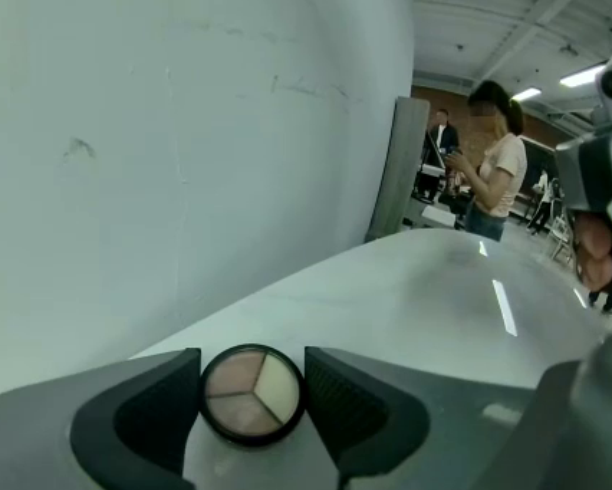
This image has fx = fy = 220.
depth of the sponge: no sponge in view
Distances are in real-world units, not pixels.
Euclidean distance the point at [430, 335] to the point at [175, 318]: 20 cm
lens-to-point at [72, 154] distance: 6 cm
